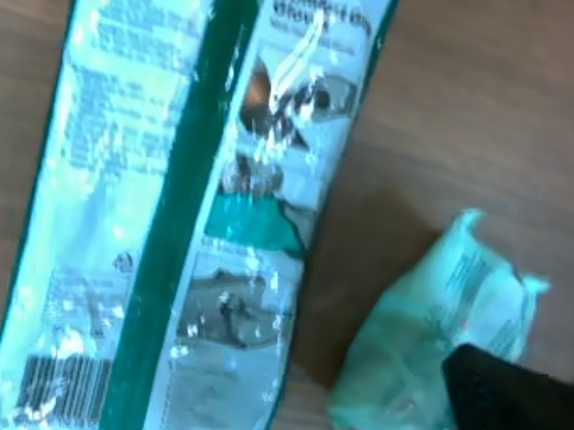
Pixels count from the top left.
Operator: Suppose the picture is reflected across a vertical line. Would the long green packet seen at 192,175 then sit to the right or left of the barcode?
Robot: Left.
Operator: After turning the picture upside down, would the barcode end up nearer the bottom edge than the long green packet seen at 192,175?
Robot: No.
Operator: If the image were spun a whole turn in its own plane, would the long green packet seen at 192,175 lie to the right or left of the barcode?
Robot: Right.
Operator: If fog creeps into the image from the top edge, which of the long green packet seen at 192,175 or the barcode is swallowed first?
Robot: The long green packet.
